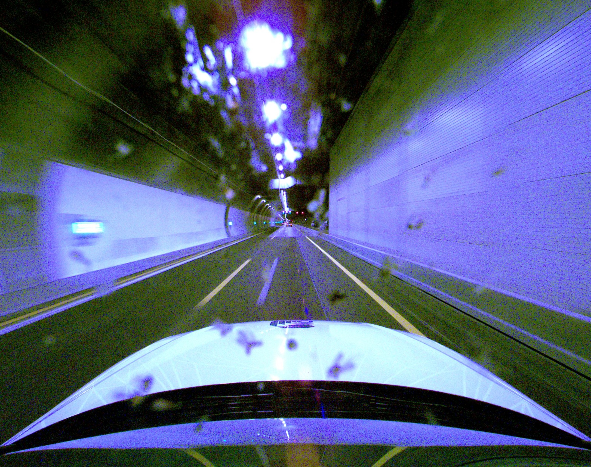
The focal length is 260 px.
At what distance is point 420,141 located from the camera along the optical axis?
24.2ft

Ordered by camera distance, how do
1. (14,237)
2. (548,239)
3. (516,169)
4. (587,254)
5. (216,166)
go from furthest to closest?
(216,166) > (14,237) > (516,169) > (548,239) > (587,254)

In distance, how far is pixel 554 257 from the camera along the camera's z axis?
12.4 feet

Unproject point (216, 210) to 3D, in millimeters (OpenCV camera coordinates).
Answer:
(-6688, -1904, 21896)

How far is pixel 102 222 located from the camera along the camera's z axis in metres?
8.50

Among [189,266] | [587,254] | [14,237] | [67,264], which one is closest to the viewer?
[587,254]

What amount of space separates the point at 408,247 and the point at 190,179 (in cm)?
1188

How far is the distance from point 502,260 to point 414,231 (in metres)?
3.24

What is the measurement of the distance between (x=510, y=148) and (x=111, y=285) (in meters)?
9.00

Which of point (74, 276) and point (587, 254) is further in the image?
point (74, 276)

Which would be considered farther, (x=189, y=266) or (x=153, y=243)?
(x=153, y=243)

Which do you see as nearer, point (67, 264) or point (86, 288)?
point (86, 288)

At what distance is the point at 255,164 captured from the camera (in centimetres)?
2284

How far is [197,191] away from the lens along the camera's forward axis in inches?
654

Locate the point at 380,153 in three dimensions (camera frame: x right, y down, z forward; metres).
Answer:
(3.47, -3.27, 10.81)

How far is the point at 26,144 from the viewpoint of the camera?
566cm

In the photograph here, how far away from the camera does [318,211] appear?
74271 mm

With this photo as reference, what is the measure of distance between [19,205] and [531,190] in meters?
10.1

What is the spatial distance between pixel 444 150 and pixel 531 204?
8.94ft

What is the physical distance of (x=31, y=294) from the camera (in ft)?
17.7

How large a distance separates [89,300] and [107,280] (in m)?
1.72

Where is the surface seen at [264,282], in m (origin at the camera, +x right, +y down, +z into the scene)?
(-0.80, 1.22, 6.73)

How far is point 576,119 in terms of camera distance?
3.43 meters
